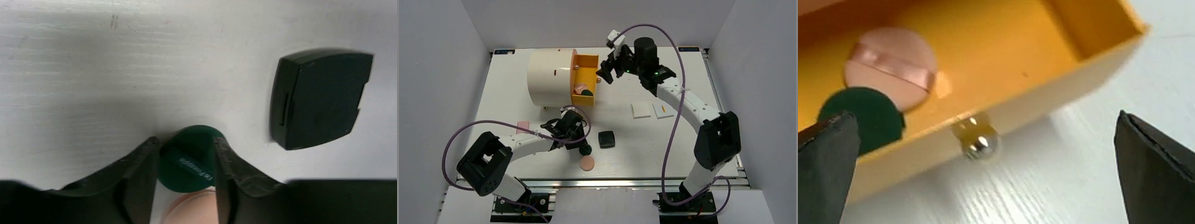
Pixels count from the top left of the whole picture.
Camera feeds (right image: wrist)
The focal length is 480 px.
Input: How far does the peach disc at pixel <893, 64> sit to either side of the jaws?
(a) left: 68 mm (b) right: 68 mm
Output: a
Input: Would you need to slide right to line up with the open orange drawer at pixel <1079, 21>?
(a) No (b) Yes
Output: b
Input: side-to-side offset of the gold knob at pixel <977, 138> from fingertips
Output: Left: 10 mm
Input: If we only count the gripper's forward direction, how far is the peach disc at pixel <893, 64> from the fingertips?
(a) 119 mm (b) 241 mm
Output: a
